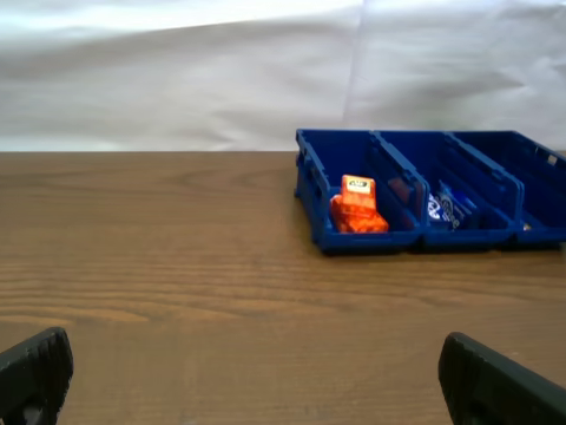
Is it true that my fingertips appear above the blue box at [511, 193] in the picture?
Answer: No.
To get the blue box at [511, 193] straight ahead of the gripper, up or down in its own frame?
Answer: It's down.
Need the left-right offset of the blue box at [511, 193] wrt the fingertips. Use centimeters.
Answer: Just about 24.5 cm to the right.
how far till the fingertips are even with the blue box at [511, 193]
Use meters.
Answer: That'd be 0.294 m.
